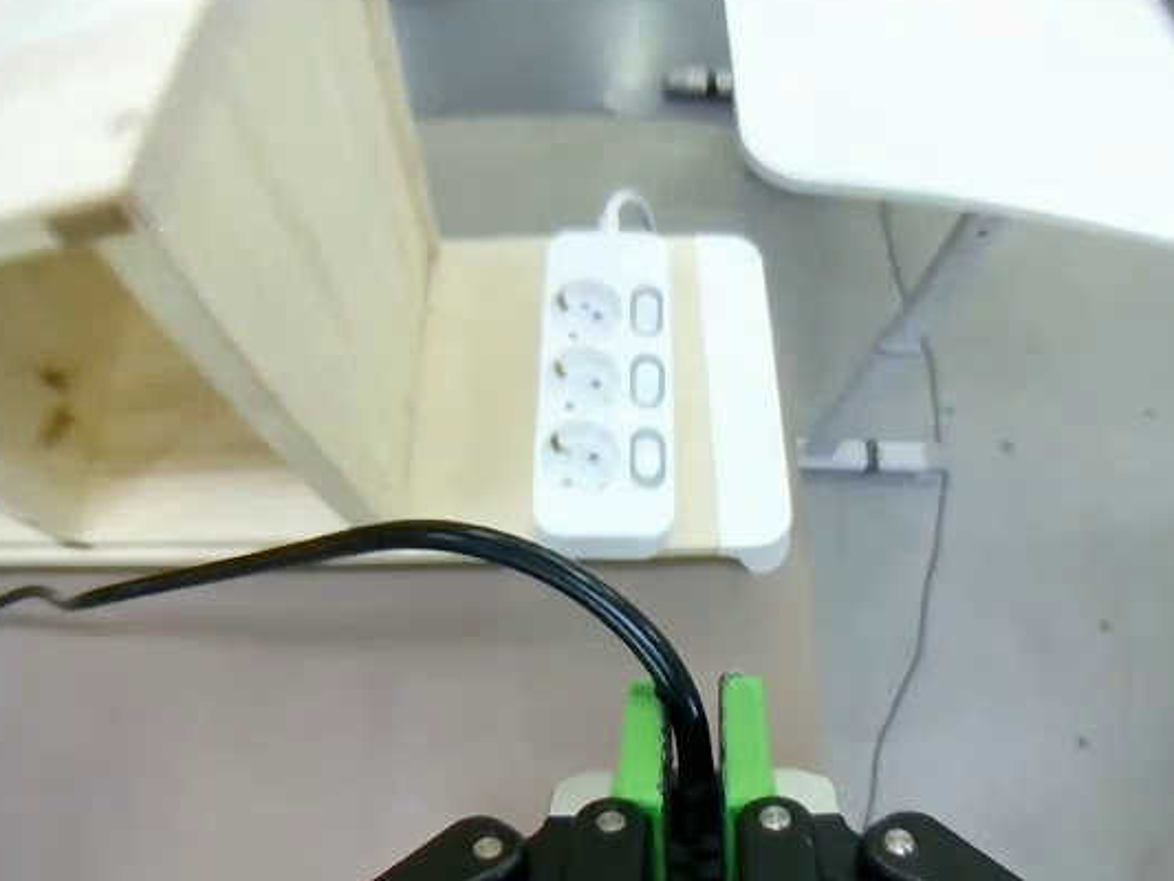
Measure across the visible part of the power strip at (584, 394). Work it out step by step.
Physical span ≈ 6.7 cm
Edge pixels: (538, 394), (672, 394)
Span in the image = 672 − 538 = 134 px
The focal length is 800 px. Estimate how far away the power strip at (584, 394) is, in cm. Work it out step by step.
Distance from the camera = focal length × physical span / span in the image = 800 × 6.7 / 134 = 40.0 cm
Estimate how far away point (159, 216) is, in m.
0.143
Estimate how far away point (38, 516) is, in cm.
32.6
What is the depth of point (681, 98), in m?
1.751
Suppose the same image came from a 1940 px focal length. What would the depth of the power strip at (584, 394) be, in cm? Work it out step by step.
Distance from the camera = focal length × physical span / span in the image = 1940 × 6.7 / 134 = 97.0 cm
